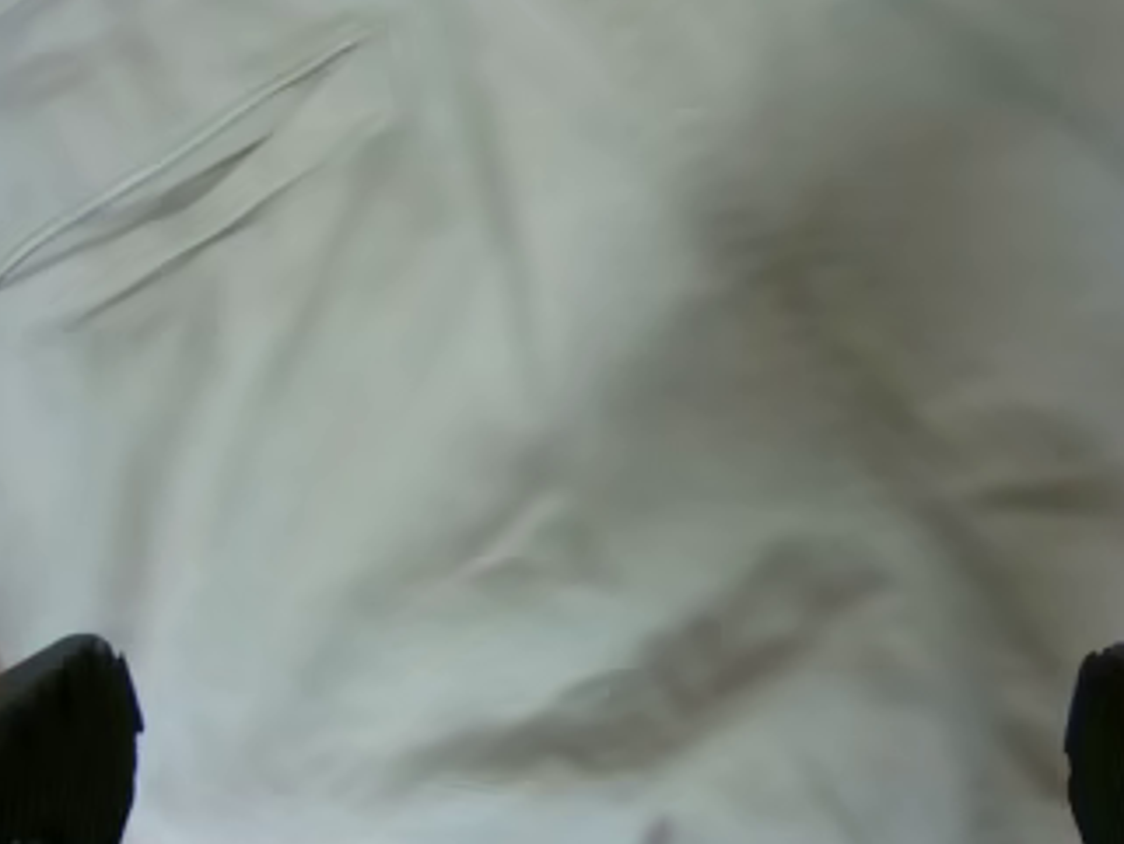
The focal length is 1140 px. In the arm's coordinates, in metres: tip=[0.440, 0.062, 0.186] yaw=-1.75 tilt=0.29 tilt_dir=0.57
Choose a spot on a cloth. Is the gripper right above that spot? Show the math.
Cloth: at (775, 190)
Going straight down, the gripper lands at: (762, 266)
Offset right in the image: about 0.003 m
Offset up in the image: about 0.019 m
Image right, in the arm's axes = (cos(yaw), sin(yaw)) = (cos(-1.75), sin(-1.75)) = (-0.178, -0.984)
Image up, in the arm's axes = (-sin(yaw), cos(yaw)) = (0.984, -0.178)
Move = offset right * image right + offset up * image up = 0.003 * (-0.178, -0.984) + 0.019 * (0.984, -0.178) = (0.018, -0.006) m
Target = tip + move = (0.440, 0.062) + (0.018, -0.006) = (0.458, 0.056) m
Distance to move = sqrt(0.018^2 + (-0.006)^2) = 0.019 m
Lined up (within 0.02 m)? 0.019 < 0.02, so yes
